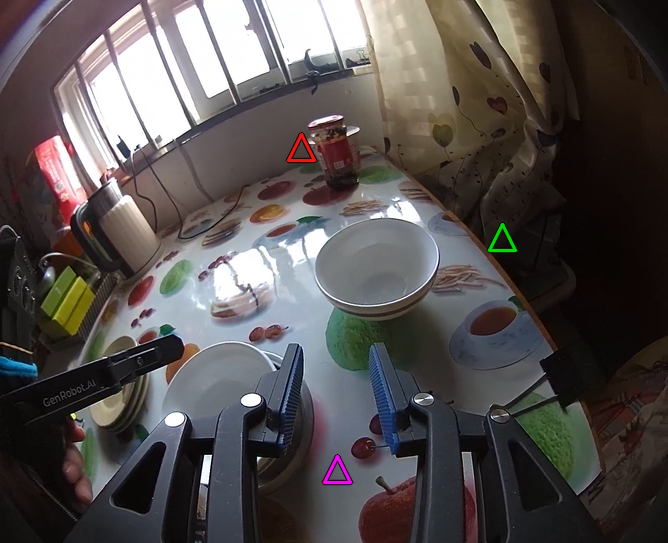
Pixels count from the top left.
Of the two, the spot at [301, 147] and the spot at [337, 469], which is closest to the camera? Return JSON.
{"answer": "spot at [337, 469]"}
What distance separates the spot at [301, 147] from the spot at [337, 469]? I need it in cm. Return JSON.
{"answer_cm": 68.2}
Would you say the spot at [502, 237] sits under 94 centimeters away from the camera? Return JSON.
{"answer": true}
